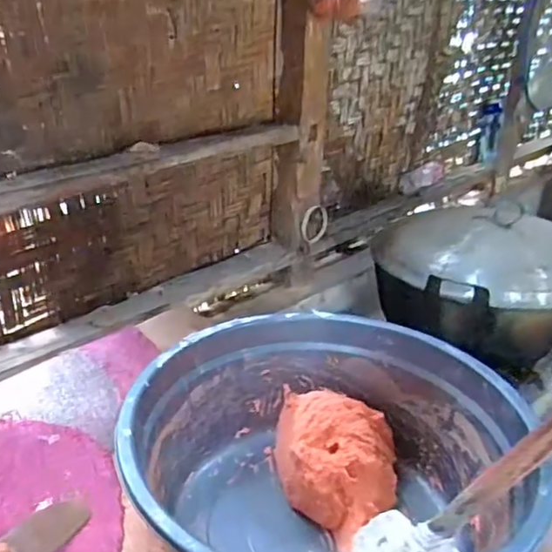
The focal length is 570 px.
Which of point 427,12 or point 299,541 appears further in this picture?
point 427,12

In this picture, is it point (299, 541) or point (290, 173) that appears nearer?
point (299, 541)

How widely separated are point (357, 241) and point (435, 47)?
0.56 metres

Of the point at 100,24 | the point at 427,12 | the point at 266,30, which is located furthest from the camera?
the point at 427,12

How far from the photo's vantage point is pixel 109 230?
1.12 m

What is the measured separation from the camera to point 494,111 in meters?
2.04

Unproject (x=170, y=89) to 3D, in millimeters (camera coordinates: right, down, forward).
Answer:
(-207, -360, 1138)

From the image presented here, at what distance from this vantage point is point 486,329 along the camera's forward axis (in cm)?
107.6

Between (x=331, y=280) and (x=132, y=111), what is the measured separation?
837 millimetres

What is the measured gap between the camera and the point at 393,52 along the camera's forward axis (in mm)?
1569

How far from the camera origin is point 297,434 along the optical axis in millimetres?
676

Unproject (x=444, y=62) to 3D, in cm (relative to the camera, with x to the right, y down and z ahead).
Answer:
(47.0, -59.7, 173.1)

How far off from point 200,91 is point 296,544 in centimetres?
87.2

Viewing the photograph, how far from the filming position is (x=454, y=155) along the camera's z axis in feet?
6.65

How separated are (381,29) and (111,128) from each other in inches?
30.88

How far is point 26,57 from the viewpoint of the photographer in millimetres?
942

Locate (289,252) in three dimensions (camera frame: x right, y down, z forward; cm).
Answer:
(3.2, -5.8, 147.1)

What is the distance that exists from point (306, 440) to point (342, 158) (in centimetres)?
103.4

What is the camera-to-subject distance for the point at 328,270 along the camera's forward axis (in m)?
1.74

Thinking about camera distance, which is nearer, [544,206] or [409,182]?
[409,182]

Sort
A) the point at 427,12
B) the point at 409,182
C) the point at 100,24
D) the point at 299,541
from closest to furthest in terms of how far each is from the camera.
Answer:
the point at 299,541 < the point at 100,24 < the point at 427,12 < the point at 409,182

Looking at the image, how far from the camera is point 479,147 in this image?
6.875 feet

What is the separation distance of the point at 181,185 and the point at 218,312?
1.086 ft
